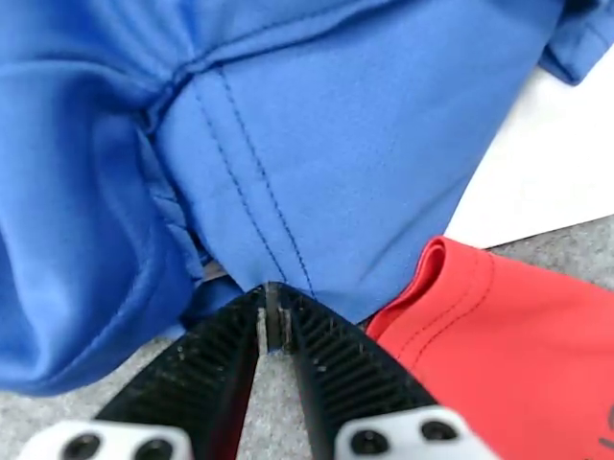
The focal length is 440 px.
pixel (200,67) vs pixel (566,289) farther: pixel (566,289)
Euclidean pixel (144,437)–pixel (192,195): 4.5 cm
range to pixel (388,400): 8.3 cm
